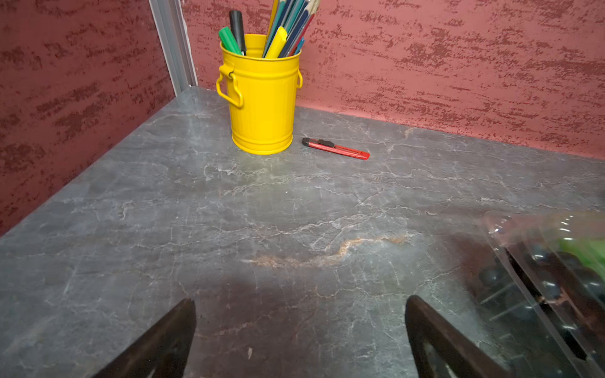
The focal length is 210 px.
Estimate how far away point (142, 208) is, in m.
0.221
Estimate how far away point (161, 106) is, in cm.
39.2
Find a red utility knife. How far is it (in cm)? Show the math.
Position in the image: (336, 149)
Edge pixels: (302, 140), (369, 156)
Size in the image = sqrt((369 - 302)^2 + (156 - 140)^2) = 69 px
Physical size ≈ 10.4 cm
Depth = focal length * physical size / size in the image = 210 * 10.4 / 69 = 31.7 cm
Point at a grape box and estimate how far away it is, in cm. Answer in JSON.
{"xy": [549, 278], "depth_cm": 13.8}
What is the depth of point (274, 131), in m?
0.280
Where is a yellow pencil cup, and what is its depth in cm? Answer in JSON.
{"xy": [262, 97], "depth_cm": 24.4}
